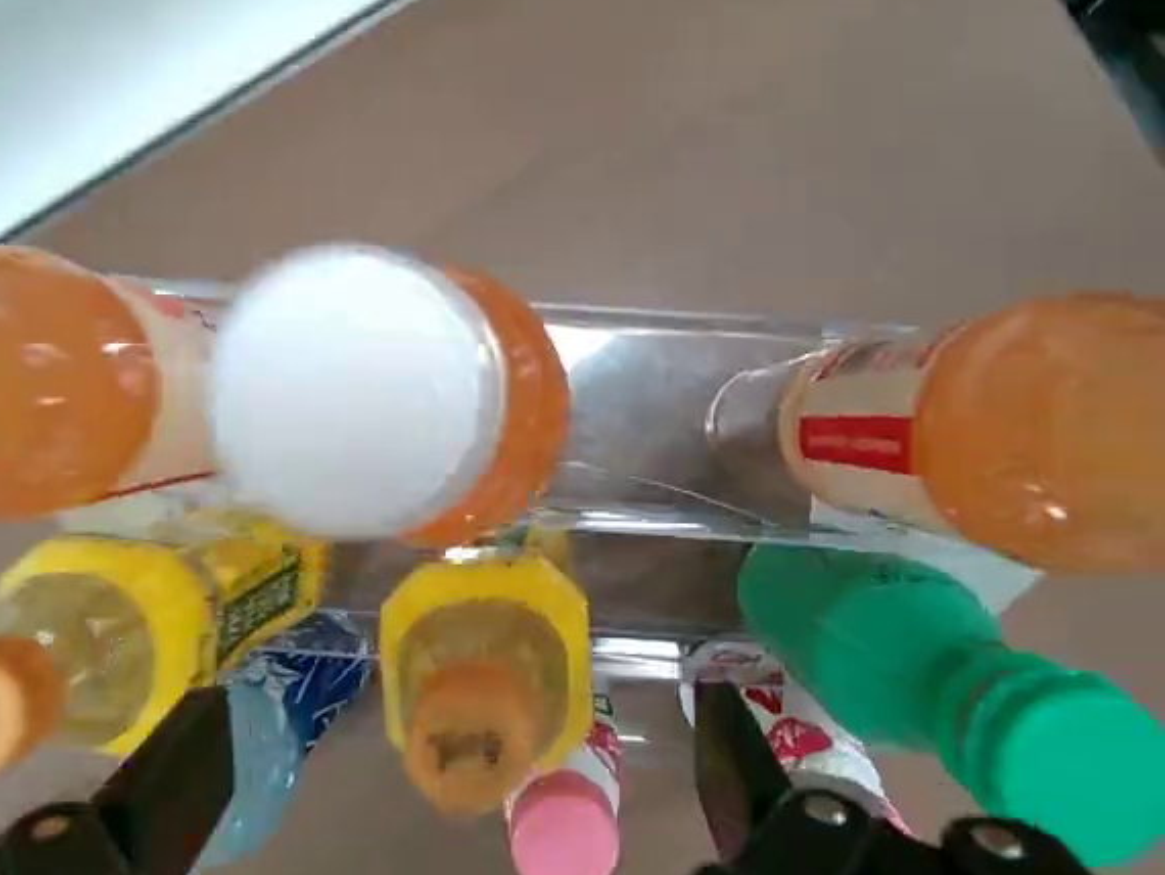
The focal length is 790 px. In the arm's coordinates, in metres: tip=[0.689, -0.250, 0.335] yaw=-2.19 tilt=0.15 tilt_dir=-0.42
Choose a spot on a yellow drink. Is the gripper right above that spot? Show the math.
Yellow drink: pixel (477, 683)
Where the gripper would land: (483, 640)
Offset right in the image ~ 0.000 m
Offset up in the image ~ -0.005 m
Image right, in the arm's axes = (cos(yaw), sin(yaw)) = (cos(-2.19), sin(-2.19)) = (-0.580, -0.814)
Image up, in the arm's axes = (-sin(yaw), cos(yaw)) = (0.814, -0.580)
Move = offset right * image right + offset up * image up = 0.000 * (-0.580, -0.814) + (-0.005) * (0.814, -0.580) = (-0.004, 0.003) m
New position = tip + move = (0.689, -0.250) + (-0.004, 0.003) = (0.685, -0.247) m
Distance to move = sqrt((-0.004)**2 + 0.003**2) = 0.005 m
Lined up (within 0.02 m)? 0.005 < 0.02, so yes
